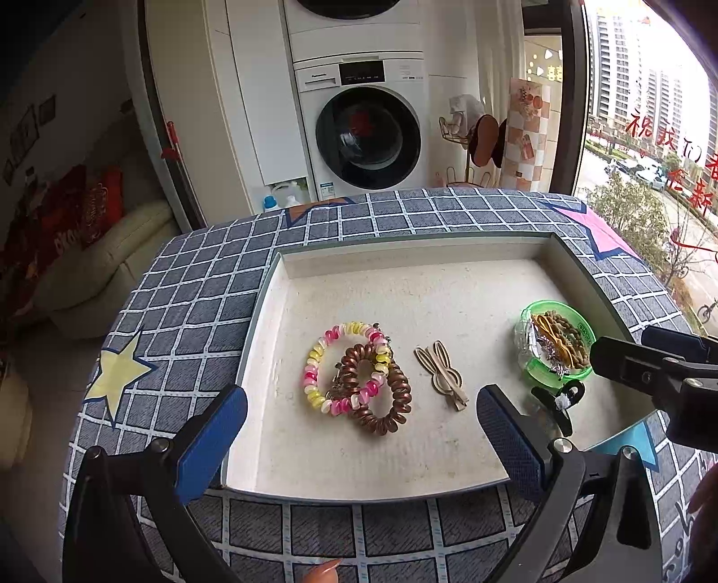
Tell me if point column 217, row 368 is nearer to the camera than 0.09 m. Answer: Nope
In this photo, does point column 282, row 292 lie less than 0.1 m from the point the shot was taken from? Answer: Nope
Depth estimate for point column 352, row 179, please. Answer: 1.250 m
